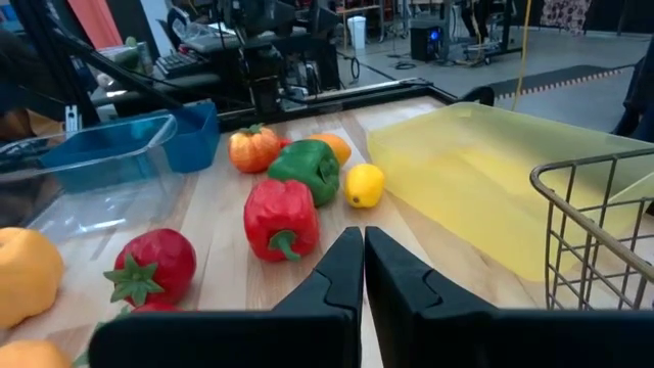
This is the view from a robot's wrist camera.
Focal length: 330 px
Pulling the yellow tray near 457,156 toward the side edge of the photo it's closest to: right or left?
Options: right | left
right
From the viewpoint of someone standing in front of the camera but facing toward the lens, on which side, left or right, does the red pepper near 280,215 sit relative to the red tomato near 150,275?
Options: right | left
left
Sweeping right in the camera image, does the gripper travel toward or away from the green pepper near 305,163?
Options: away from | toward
away from
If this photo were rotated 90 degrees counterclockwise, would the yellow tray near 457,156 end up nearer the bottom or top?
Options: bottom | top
top
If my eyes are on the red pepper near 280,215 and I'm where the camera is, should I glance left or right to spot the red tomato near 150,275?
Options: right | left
left
